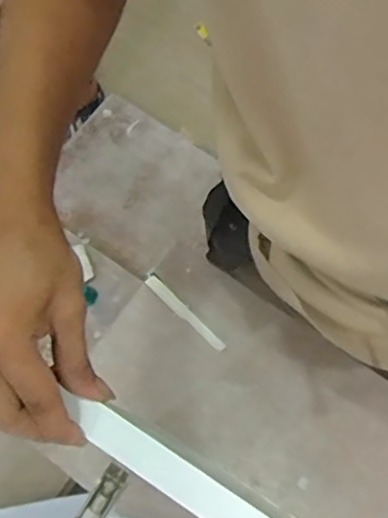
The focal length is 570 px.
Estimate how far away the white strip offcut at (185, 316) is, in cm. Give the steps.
Opposite edges: (147, 277), (222, 350)
Actual span ≈ 13.3 cm
Apparent span = √((222 - 147)² + (350 - 277)²) = 105 px
Distance from the camera = focal length · actual span / apparent span = 570 · 13.3 / 105 = 72.2 cm
